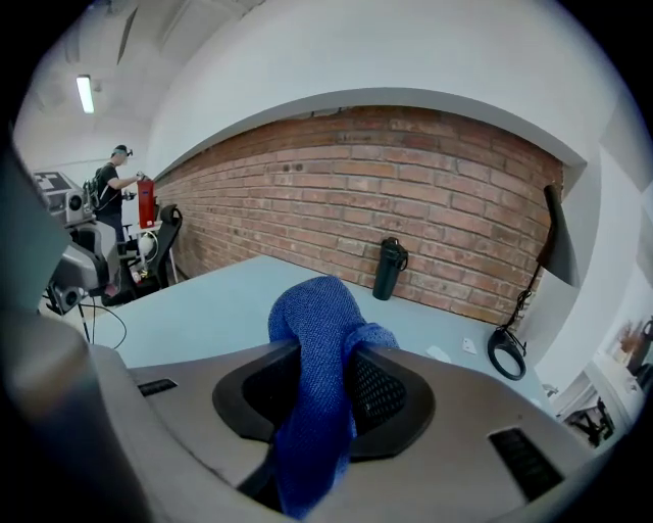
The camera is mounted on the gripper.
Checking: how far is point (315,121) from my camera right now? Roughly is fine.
I'd estimate 52 cm.
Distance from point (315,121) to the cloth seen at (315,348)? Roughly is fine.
About 78 cm, straight-line.
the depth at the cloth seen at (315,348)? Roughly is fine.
About 8 cm from the camera.
